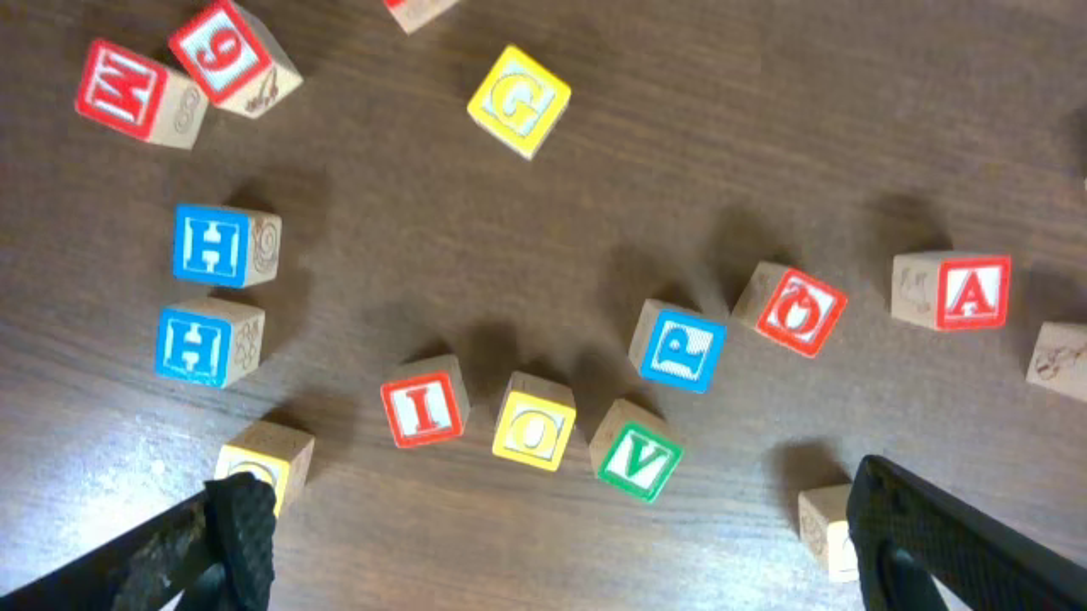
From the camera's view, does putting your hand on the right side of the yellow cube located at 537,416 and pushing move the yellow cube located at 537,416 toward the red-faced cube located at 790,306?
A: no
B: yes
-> A: no
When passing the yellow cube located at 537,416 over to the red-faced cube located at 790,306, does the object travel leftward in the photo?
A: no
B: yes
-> A: no
